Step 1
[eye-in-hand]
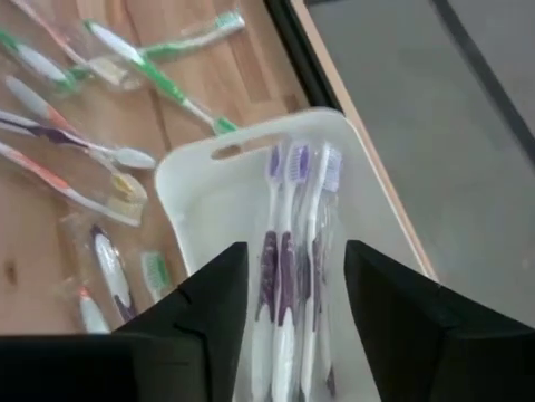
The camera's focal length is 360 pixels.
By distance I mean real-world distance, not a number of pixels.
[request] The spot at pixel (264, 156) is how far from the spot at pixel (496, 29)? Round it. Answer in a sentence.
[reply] The vector from the spot at pixel (496, 29) to the spot at pixel (264, 156) has a length of 175 centimetres.
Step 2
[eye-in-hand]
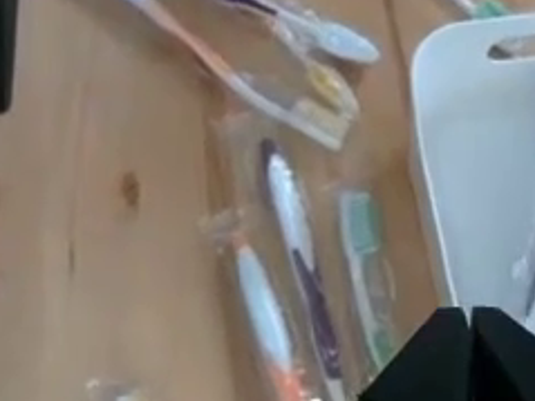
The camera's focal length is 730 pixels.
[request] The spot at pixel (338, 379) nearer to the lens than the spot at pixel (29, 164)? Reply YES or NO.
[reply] YES
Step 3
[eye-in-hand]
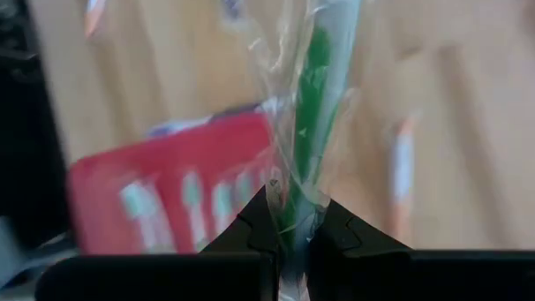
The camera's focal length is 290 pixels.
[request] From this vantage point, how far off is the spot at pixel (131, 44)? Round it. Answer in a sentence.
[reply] The depth at the spot at pixel (131, 44) is 30 centimetres.
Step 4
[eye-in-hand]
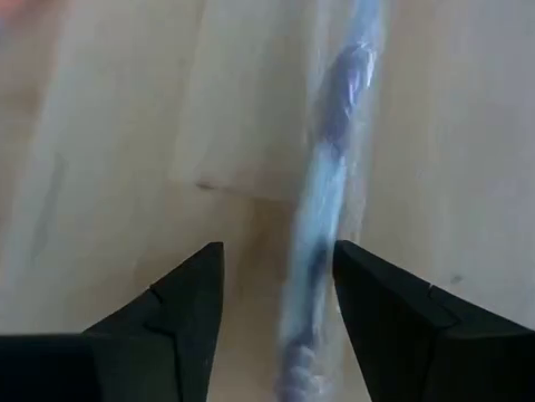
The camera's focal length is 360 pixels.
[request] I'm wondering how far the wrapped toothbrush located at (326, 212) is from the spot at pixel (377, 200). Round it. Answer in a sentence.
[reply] The segment joining the spot at pixel (377, 200) and the wrapped toothbrush located at (326, 212) has a length of 2 centimetres.
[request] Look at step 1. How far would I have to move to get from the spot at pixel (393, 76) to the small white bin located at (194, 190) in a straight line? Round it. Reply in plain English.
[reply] Straight-line distance, the spot at pixel (393, 76) to the small white bin located at (194, 190): 133 centimetres.
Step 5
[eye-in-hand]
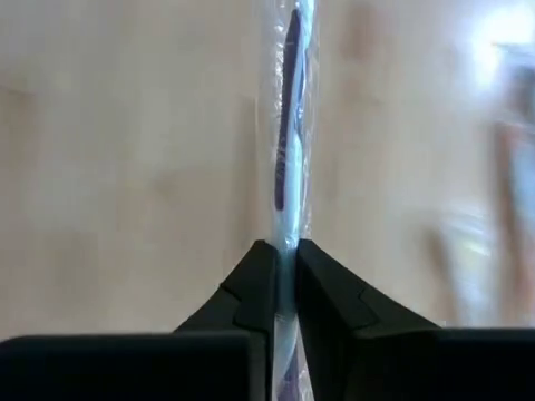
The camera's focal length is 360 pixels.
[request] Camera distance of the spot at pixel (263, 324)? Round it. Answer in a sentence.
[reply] Relative to the camera, the spot at pixel (263, 324) sits at a depth of 6 centimetres.
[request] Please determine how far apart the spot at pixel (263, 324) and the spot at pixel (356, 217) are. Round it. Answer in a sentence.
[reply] Taking depth into account, the spot at pixel (263, 324) and the spot at pixel (356, 217) are 14 centimetres apart.
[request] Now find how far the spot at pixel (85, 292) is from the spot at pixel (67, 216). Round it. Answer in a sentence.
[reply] A straight line from the spot at pixel (67, 216) to the spot at pixel (85, 292) would be 3 centimetres long.
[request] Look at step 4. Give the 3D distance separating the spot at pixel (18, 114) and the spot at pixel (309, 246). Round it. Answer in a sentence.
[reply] As the crow flies, the spot at pixel (18, 114) to the spot at pixel (309, 246) is 10 centimetres.
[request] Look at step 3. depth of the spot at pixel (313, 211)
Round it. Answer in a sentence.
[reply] The photo places the spot at pixel (313, 211) at a depth of 8 centimetres.
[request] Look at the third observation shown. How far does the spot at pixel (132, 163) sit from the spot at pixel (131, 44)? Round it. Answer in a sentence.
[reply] The segment joining the spot at pixel (131, 44) and the spot at pixel (132, 163) has a length of 13 centimetres.
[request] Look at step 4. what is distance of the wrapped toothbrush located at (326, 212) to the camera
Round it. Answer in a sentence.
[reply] Along the camera's viewing axis, the wrapped toothbrush located at (326, 212) is 12 centimetres out.
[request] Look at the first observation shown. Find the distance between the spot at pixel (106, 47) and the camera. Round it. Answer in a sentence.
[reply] The spot at pixel (106, 47) sits 32 centimetres from the camera.
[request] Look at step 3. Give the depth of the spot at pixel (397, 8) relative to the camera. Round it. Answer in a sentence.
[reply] Looking through the camera, the spot at pixel (397, 8) is about 23 centimetres away.
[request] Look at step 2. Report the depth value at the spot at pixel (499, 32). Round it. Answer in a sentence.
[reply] The distance from the camera to the spot at pixel (499, 32) is 29 centimetres.
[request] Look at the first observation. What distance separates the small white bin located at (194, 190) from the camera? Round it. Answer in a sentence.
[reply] Looking through the camera, the small white bin located at (194, 190) is about 28 centimetres away.
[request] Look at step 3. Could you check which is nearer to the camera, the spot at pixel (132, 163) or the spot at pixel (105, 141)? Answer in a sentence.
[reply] Of the two, the spot at pixel (132, 163) and the spot at pixel (105, 141), the one nearest the camera is the spot at pixel (132, 163).
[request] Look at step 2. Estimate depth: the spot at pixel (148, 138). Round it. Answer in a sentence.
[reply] The distance between the camera and the spot at pixel (148, 138) comes out to 37 centimetres.
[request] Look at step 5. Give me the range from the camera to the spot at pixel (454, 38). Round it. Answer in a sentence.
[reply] The camera sees the spot at pixel (454, 38) at a depth of 21 centimetres.
